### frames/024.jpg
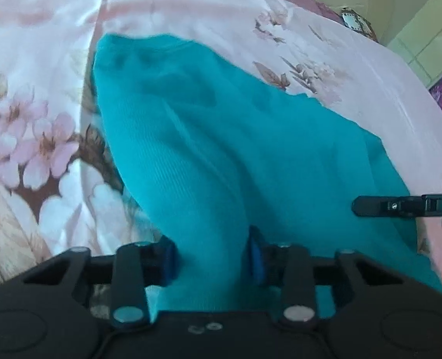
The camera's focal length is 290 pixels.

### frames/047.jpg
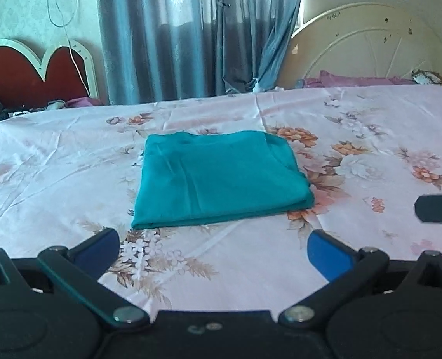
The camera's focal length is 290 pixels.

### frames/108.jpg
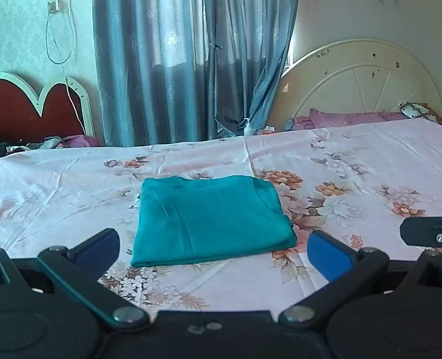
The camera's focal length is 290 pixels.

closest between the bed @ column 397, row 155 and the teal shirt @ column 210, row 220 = teal shirt
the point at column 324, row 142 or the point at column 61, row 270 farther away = point at column 324, row 142
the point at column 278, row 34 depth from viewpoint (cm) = 172.0
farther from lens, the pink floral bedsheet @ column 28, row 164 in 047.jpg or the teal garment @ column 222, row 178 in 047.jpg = pink floral bedsheet
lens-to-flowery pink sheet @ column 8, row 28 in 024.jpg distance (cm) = 16.1
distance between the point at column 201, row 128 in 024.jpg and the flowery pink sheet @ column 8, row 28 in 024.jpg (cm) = 18.2
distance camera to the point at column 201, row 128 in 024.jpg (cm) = 17.9
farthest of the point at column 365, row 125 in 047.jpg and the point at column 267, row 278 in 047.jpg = point at column 365, row 125 in 047.jpg
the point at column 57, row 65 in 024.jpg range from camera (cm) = 17.2
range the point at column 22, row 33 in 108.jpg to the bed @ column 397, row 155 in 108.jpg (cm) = 228.4
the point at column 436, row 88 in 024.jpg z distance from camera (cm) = 182.5
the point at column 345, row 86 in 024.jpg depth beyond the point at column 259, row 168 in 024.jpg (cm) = 19.3
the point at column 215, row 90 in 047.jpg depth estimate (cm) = 181.9
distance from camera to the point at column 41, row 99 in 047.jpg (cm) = 166.7
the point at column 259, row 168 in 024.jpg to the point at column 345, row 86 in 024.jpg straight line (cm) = 27.6
